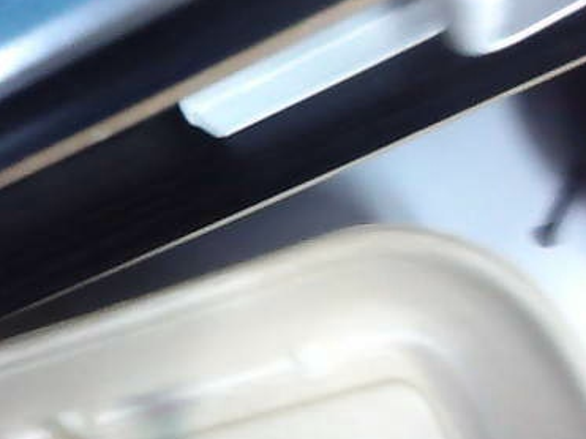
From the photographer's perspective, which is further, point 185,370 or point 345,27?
point 185,370

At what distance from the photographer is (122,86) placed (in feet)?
0.309

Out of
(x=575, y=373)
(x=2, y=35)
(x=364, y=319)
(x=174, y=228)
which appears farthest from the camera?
(x=364, y=319)

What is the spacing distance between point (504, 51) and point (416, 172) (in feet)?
0.161

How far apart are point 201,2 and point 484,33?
0.192 ft

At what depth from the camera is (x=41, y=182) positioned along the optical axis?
0.557 feet

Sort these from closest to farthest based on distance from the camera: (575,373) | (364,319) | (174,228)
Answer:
(575,373), (174,228), (364,319)

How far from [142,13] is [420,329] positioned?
0.369ft

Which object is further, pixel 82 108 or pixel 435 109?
pixel 435 109

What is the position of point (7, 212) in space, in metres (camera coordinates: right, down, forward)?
(-0.069, -0.002, 0.170)

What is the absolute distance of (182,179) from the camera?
162 mm

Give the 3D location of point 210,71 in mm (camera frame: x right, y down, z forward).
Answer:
(-11, -19, 95)

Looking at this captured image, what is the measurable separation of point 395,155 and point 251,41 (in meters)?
0.107

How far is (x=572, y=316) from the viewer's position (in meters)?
0.180

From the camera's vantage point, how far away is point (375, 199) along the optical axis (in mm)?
194

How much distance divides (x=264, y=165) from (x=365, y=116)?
0.024 metres

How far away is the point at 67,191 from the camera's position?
168 mm

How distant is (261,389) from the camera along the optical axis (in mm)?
189

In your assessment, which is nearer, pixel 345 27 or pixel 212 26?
pixel 212 26

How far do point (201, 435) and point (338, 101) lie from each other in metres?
0.096

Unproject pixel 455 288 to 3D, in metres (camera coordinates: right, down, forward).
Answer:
(0.035, 0.015, 0.154)

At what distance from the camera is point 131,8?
88 mm

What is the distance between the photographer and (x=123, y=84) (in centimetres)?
9.4
